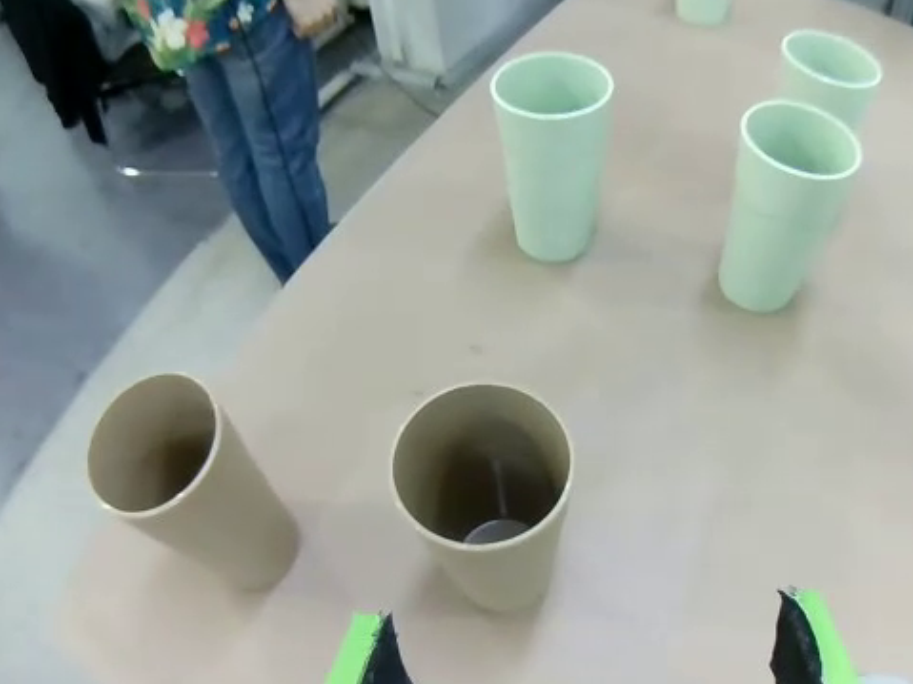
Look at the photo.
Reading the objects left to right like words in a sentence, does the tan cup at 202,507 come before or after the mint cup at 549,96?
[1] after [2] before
[2]

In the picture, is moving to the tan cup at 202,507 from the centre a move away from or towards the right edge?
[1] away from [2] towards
[1]

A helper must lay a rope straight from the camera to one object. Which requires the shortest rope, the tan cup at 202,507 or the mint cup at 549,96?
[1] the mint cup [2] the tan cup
[2]

